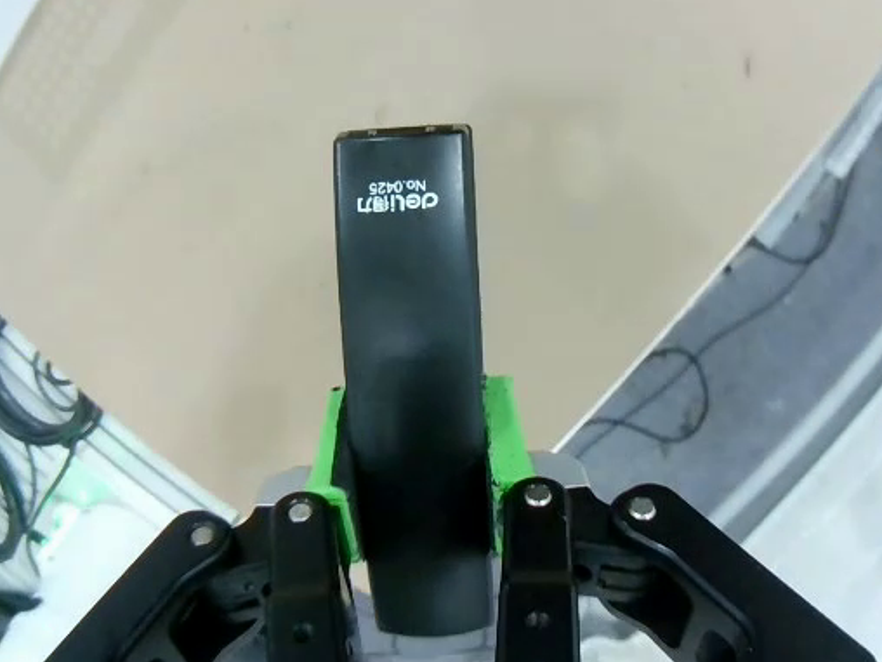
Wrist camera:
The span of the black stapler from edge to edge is 29 millimetres.
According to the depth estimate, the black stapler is 128 millimetres from the camera.
